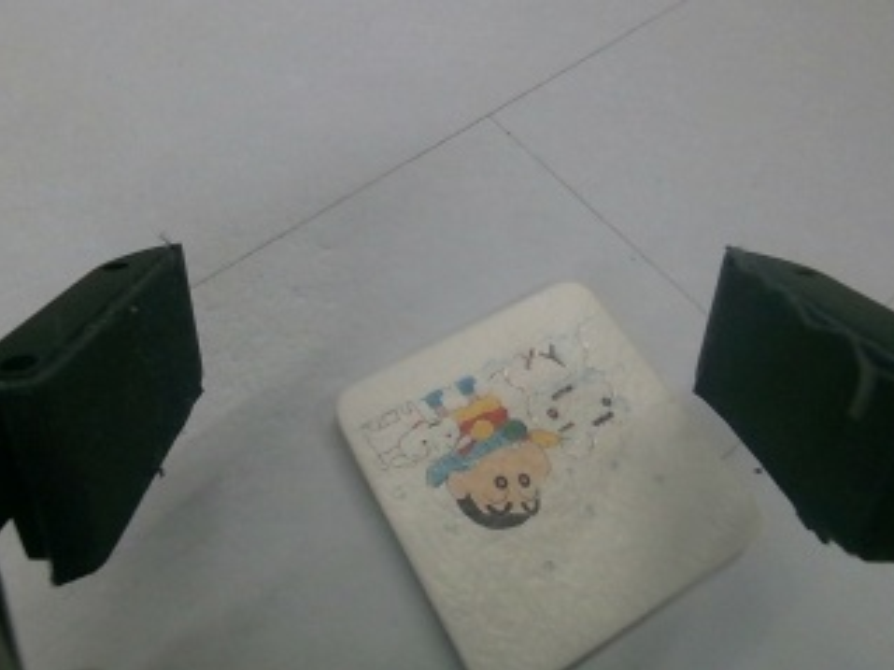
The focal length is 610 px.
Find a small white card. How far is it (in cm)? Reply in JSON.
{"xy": [567, 506], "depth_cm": 10.7}
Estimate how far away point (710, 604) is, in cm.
10.4
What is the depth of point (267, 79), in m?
0.158
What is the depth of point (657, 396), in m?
0.116
